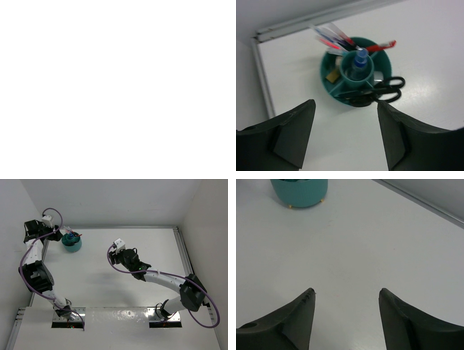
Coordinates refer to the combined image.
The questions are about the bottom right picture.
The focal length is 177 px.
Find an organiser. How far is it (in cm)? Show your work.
Pixel: (302, 189)
Edge pixels: (271, 182), (327, 182)
Apparent size = 327 - 271 = 56 px
Physical size: about 13.7 cm
Depth = focal length * physical size / apparent size = 177 * 13.7 / 56 = 43.3 cm
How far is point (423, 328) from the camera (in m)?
0.065
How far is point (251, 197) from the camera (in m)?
0.496
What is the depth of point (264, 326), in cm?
7.3
